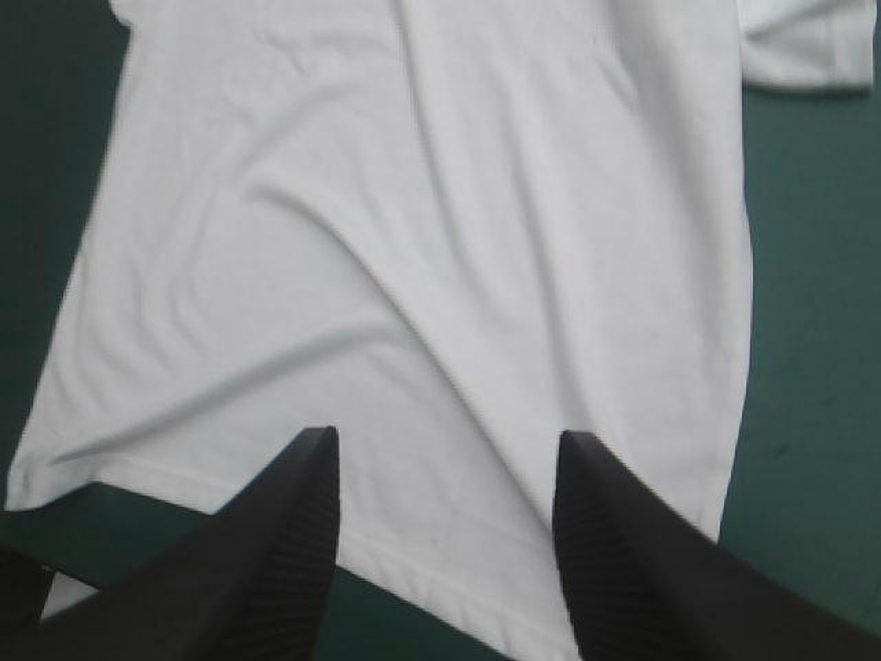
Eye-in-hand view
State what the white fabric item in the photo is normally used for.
It is normally worn as clothing on the upper body.
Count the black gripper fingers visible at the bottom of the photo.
There are two black gripper fingers.
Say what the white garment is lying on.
A dark green surface.
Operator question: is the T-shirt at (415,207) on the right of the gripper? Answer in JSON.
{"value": false}
